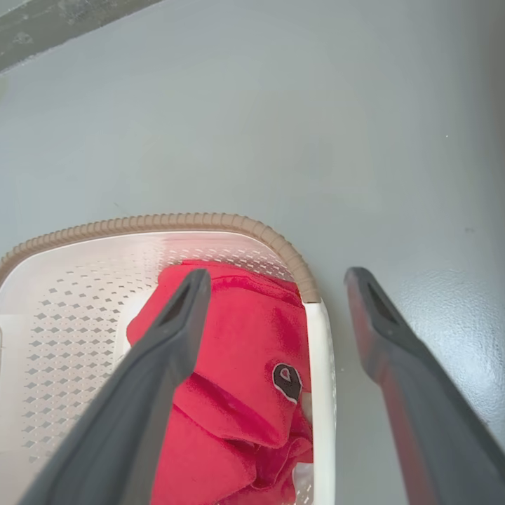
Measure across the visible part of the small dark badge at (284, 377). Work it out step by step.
True span ≈ 2.4 cm
Edges: (274, 368), (300, 392)
Span in the image = √((300 - 274)² + (392 - 368)²) = 35 px
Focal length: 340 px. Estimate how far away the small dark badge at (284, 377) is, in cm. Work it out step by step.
Distance = focal length · true span / span in the image = 340 · 2.4 / 35 = 23.3 cm
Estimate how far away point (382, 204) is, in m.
0.309
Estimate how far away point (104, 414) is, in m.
0.063
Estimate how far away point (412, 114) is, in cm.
31.6
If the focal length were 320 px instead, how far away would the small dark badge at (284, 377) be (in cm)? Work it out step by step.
Distance = focal length · true span / span in the image = 320 · 2.4 / 35 = 21.9 cm
